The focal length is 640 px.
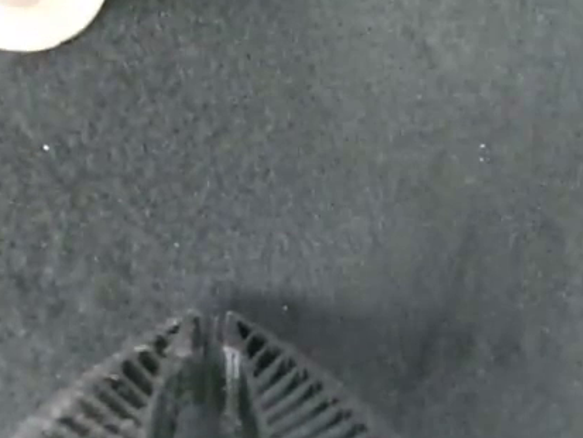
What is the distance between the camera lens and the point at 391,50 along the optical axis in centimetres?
15.2

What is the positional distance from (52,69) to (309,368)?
80mm

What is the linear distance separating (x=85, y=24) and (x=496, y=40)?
9.5 centimetres

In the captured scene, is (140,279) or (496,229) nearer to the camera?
(140,279)

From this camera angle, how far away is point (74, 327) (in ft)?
0.428

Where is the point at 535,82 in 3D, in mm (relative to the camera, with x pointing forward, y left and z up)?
(161, -58, 33)

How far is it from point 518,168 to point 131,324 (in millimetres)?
98

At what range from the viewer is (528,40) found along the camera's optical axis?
16.1 cm

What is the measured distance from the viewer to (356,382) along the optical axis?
0.146 m

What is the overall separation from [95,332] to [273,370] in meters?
0.042

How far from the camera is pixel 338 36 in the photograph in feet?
0.488

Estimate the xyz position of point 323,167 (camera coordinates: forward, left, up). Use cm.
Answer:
(14.6, -0.7, 1.2)

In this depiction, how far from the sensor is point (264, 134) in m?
0.143

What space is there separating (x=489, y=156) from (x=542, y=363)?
0.051m

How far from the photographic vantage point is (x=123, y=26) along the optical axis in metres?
0.136

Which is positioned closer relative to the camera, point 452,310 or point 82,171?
point 82,171

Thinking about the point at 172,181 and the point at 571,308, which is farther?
the point at 571,308

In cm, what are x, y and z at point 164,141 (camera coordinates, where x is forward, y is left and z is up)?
(13.7, 2.7, 1.7)

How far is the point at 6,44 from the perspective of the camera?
12.9cm

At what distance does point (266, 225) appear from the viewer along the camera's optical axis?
0.467ft
